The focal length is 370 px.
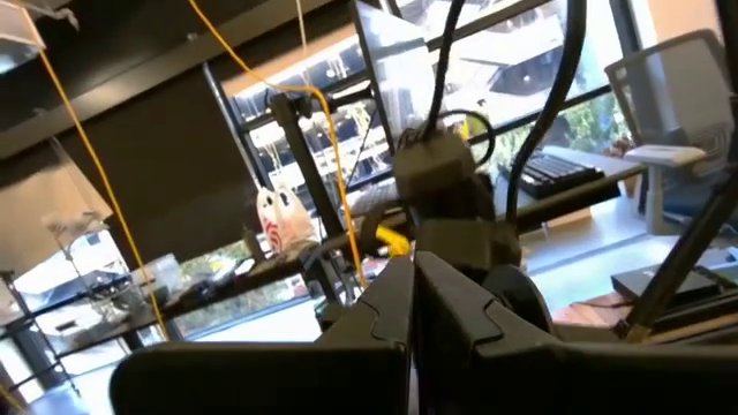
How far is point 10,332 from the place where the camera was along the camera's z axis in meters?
3.287

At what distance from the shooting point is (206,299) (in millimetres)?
1880

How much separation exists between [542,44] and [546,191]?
2.614m

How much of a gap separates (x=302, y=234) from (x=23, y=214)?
2.897m

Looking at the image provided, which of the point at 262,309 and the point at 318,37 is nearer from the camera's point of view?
the point at 318,37

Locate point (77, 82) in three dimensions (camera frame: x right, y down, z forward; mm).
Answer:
(-2441, -1067, 3051)

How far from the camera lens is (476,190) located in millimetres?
288

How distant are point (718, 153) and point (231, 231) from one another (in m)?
3.169

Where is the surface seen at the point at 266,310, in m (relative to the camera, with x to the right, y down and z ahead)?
(-0.988, 0.931, 3.481)

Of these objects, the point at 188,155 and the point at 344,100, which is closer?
the point at 344,100

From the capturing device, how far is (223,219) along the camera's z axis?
3.234 meters

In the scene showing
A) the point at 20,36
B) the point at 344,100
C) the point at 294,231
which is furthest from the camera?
the point at 20,36

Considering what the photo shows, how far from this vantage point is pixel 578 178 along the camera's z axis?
84.7 centimetres

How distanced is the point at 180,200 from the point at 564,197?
3167 millimetres

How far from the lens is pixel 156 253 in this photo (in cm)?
324.9

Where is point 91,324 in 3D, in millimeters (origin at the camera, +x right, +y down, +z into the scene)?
(-1647, 665, 2160)

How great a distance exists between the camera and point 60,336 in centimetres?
210.0

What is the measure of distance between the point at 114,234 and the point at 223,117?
1429 millimetres

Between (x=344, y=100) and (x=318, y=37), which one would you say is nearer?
(x=344, y=100)

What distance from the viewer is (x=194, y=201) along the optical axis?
10.545 feet

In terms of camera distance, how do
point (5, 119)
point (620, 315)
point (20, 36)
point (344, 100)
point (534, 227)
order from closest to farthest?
1. point (620, 315)
2. point (534, 227)
3. point (344, 100)
4. point (20, 36)
5. point (5, 119)

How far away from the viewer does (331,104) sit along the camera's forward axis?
1024mm

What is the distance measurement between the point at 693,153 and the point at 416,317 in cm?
145.4
